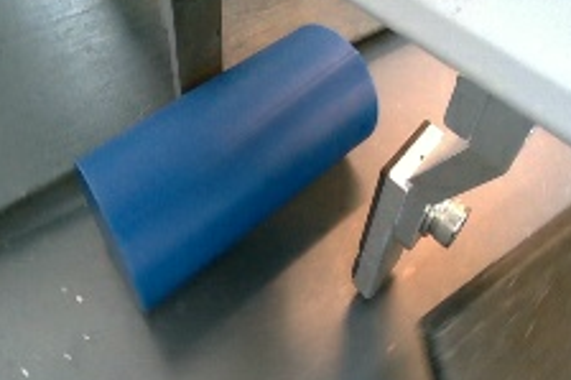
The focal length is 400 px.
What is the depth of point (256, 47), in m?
0.184
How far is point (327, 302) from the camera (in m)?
0.134
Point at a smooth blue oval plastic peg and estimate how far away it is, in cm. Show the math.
Position in the image: (174, 192)
Edge pixels: (107, 238), (368, 77)
Size in pixels = √((368 - 107)² + (238 - 77)²) = 307 px
Physical size ≈ 9.8 cm
Distance from the camera = focal length · physical size / size in pixels = 400 · 9.8 / 307 = 12.8 cm
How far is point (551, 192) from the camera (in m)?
0.153
